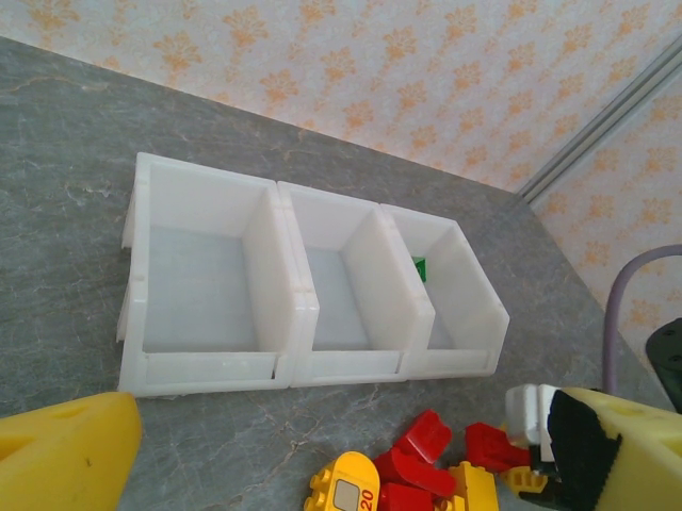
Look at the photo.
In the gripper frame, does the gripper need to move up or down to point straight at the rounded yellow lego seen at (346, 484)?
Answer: Down
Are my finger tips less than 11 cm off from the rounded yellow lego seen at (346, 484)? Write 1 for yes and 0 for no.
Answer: 0
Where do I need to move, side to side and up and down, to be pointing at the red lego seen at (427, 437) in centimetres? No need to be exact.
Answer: Right: 8 cm, down: 23 cm
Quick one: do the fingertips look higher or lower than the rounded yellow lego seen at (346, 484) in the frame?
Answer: Higher
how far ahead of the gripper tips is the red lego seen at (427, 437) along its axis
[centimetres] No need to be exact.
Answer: 19 cm
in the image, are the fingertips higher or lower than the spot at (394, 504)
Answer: Higher
